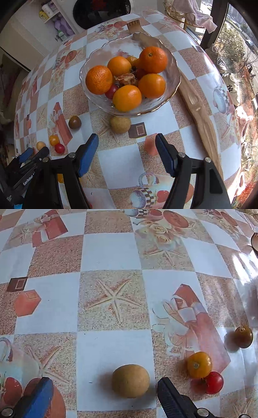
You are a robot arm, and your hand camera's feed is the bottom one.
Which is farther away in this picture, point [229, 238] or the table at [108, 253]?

Point [229, 238].

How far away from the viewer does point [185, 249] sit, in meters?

0.19 meters.

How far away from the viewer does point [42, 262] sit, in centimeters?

17 centimeters.

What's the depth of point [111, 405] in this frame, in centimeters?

11 centimeters.

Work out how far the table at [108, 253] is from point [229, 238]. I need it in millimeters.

225 millimeters.

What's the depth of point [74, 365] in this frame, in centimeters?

12 centimeters.

